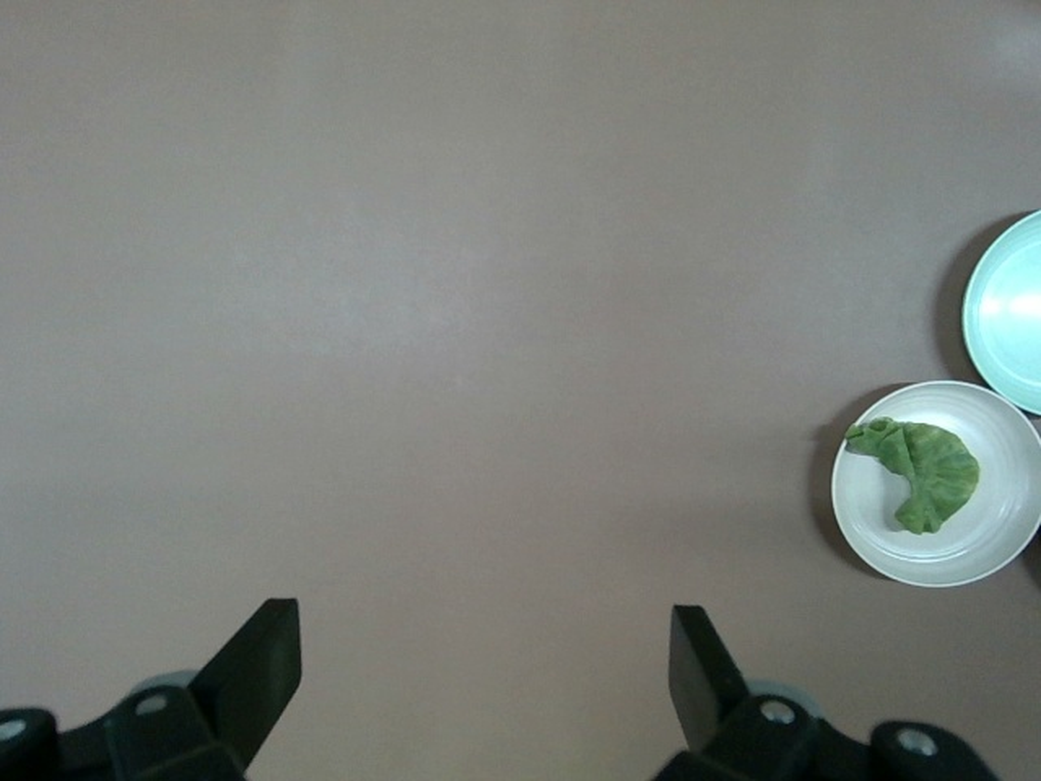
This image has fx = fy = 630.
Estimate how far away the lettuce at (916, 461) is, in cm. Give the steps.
True size: about 11.2 cm
Endpoints: (883, 417), (954, 513)
Size in the image = sqrt((954 - 883)^2 + (513 - 417)^2) = 119 px
Depth = focal length * true size / size in the image = 630 * 11.2 / 119 = 59.3 cm
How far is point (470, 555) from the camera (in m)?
0.657
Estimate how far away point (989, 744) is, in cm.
63.0
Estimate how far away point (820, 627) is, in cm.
63.5
